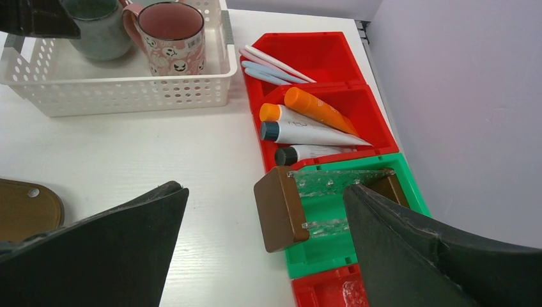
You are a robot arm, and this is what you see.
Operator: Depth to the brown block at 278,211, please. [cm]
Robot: 27.9 centimeters.
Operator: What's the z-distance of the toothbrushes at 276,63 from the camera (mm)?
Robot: I'd say 464 millimeters.
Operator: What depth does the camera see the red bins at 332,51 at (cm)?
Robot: Its depth is about 49.4 centimeters.
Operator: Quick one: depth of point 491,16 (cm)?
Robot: About 37.5 centimeters from the camera.
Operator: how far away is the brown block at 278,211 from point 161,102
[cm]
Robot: About 25.9 centimeters apart.
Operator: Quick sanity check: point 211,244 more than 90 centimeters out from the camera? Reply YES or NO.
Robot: NO
